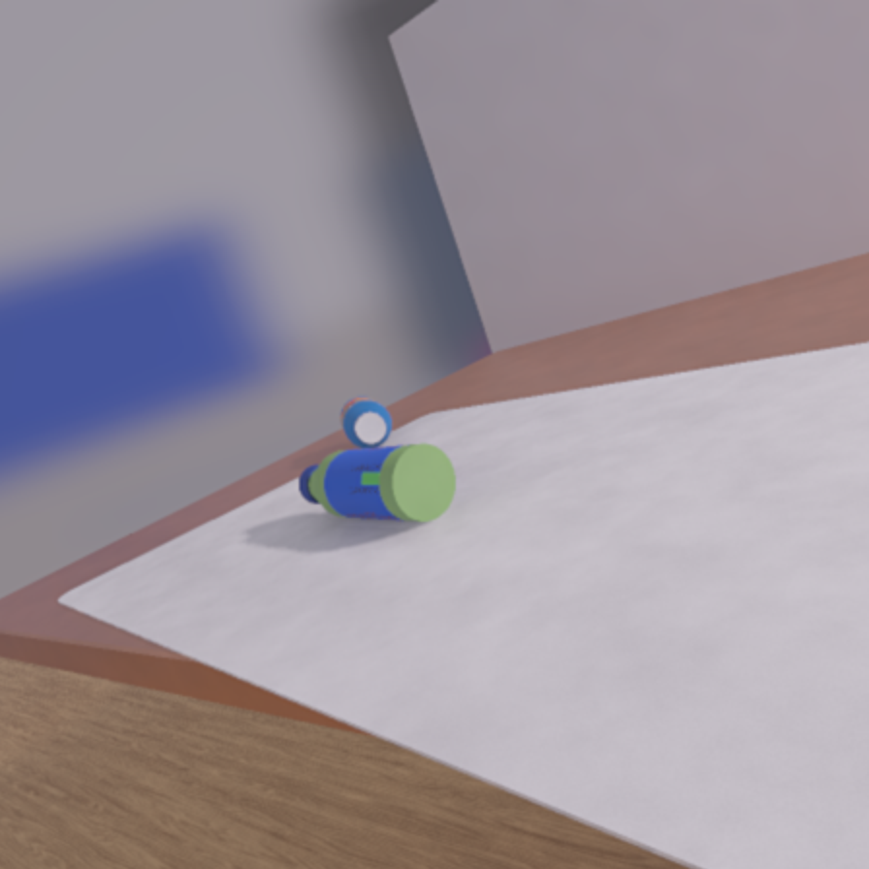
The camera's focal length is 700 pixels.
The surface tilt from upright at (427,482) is 0 degrees.
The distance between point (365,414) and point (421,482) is 12 inches.
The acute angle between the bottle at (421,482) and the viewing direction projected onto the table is 36 degrees.
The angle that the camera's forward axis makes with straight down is 80 degrees.
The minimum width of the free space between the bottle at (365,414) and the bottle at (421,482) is 7 inches.
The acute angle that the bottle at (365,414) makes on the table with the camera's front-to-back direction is 8 degrees.
